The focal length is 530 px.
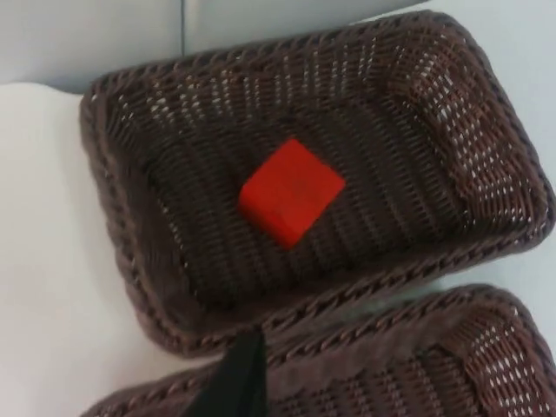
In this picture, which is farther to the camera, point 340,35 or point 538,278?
point 538,278

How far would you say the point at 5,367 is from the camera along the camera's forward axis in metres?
0.34

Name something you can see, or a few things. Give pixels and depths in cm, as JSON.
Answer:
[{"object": "red cube", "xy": [291, 191], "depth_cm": 33.9}]

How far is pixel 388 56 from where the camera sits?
0.41 m

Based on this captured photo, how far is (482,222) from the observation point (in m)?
0.40

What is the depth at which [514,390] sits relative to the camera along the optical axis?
1.158ft

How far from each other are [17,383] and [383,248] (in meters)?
0.26

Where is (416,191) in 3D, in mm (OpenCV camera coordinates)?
(105, -21, 414)

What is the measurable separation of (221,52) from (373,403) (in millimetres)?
259

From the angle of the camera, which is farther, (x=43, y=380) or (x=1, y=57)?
(x=1, y=57)

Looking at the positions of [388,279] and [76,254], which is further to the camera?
[76,254]

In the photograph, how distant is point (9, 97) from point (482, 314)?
0.37 meters

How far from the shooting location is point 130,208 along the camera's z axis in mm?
316

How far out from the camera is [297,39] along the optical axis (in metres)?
0.37

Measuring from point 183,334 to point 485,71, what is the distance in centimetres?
28.8

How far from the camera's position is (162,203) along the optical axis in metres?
0.38

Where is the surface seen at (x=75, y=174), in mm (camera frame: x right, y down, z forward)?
(-150, -32, 390)

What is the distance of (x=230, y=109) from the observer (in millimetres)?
393
